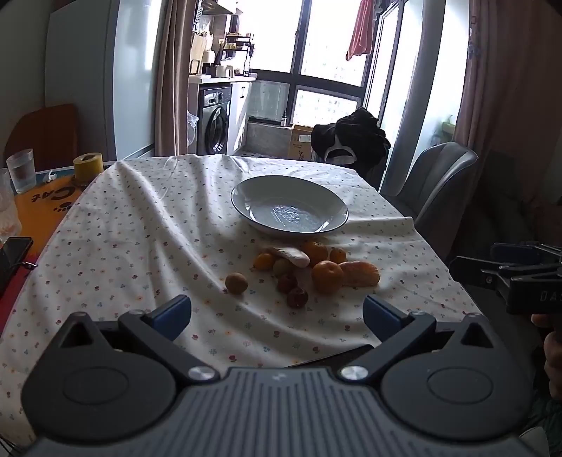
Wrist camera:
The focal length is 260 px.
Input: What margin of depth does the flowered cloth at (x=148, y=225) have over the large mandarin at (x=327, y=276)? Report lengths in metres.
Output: 0.072 m.
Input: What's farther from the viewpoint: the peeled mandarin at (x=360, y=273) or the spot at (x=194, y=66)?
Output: The spot at (x=194, y=66).
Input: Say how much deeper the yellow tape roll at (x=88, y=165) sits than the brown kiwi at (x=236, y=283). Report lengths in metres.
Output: 0.185 m.
